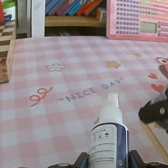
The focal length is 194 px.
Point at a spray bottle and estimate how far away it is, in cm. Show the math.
Pixel: (109, 145)
Opposite edges: (88, 151), (129, 150)
Apparent size = sqrt((129 - 88)**2 + (151 - 150)**2) = 41 px
Actual size ~ 2.9 cm
Depth = focal length * actual size / apparent size = 194 * 2.9 / 41 = 13.7 cm
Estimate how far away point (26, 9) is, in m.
0.514
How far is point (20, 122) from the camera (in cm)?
29.1
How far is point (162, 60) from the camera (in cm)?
55.4
